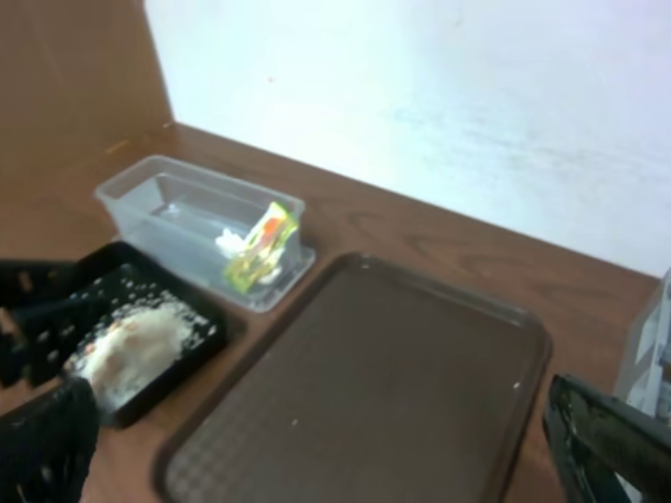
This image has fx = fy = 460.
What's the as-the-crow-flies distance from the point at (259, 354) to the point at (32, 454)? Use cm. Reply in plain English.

Between the point at (259, 354) and the point at (32, 454), the distance is 49.0 centimeters.

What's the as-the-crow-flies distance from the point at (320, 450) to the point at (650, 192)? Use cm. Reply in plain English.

Between the point at (320, 450) and the point at (650, 192), the distance is 50.3 centimeters.

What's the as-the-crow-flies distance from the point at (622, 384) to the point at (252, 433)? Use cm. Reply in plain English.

Between the point at (622, 384) and the point at (252, 433), the distance is 38.5 centimeters.

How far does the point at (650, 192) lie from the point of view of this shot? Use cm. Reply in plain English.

Along the camera's viewing axis, the point at (650, 192) is 57.7 centimeters out.

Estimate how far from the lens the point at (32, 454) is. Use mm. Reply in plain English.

The point at (32, 454) has a depth from the camera of 73 millimeters.

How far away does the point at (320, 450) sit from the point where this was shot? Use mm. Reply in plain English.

The point at (320, 450) appears at a camera distance of 457 millimeters.

